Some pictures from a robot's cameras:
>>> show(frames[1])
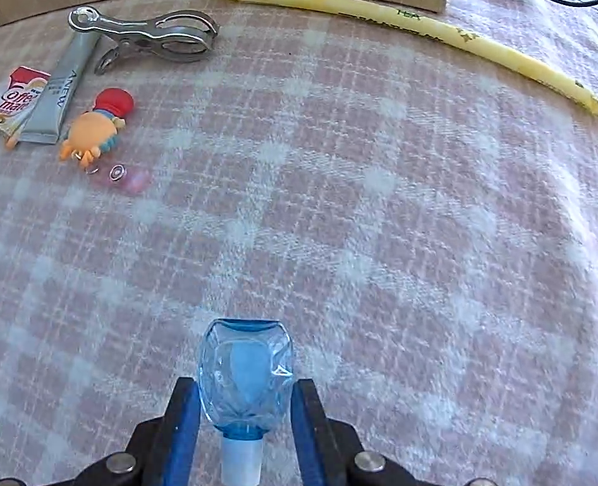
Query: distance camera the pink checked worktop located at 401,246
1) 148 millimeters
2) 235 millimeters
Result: 1
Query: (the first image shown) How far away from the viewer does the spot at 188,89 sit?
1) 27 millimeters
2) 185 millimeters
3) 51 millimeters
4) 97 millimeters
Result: 2
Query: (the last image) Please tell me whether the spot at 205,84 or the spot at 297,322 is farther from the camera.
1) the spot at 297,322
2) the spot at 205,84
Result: 2
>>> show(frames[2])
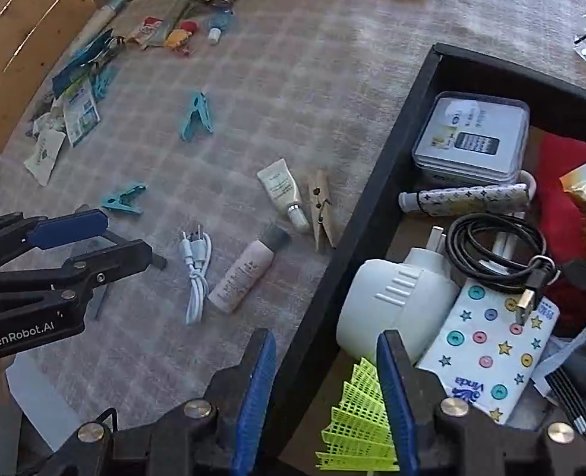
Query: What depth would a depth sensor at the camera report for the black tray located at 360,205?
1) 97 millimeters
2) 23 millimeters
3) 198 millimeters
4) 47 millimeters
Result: 3
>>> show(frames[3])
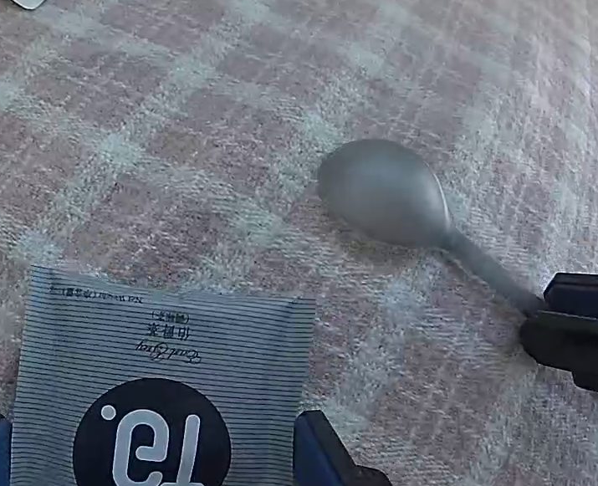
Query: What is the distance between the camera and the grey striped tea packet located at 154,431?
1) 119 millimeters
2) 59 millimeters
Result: 1
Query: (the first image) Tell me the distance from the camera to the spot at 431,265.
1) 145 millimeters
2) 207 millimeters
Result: 1
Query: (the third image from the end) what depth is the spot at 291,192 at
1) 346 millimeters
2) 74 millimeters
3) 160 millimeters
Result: 3
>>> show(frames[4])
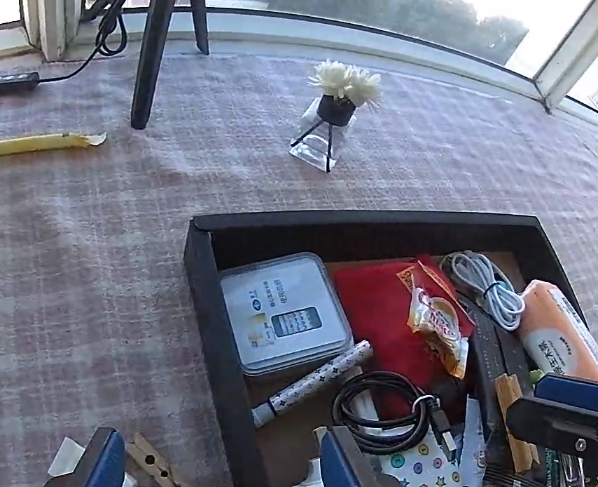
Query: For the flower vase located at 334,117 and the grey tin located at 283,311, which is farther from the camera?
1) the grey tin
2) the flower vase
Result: 2
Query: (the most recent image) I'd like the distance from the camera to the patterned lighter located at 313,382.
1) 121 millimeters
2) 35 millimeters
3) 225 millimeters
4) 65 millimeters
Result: 3
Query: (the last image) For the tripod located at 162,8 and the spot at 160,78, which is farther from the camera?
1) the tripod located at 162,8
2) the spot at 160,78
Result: 2
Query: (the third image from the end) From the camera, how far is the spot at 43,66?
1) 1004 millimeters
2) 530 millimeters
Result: 2
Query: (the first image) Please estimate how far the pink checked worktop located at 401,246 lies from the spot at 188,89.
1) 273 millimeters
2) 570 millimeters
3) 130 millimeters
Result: 3
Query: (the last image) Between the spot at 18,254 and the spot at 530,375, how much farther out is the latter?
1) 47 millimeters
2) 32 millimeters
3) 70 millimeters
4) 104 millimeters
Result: 1
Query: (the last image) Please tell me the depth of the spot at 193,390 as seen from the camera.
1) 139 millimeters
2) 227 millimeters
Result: 2
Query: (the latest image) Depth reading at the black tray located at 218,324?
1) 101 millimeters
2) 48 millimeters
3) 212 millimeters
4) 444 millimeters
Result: 3
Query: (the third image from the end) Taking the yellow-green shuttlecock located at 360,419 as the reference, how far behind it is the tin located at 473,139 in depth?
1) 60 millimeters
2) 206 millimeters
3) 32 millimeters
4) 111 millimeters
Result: 1
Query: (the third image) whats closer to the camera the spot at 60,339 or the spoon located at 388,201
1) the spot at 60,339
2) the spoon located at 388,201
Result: 1
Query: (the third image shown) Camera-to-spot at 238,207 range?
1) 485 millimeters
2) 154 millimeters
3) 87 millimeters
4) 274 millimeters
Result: 2
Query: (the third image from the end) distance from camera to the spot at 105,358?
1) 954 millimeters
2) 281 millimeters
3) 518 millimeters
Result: 2
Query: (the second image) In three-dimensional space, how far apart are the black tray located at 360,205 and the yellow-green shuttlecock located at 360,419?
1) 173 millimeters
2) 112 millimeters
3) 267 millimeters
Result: 2
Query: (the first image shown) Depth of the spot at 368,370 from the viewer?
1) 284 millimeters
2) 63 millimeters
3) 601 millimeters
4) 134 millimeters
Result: 4
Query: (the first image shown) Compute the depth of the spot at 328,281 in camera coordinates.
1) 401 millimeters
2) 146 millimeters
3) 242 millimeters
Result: 2
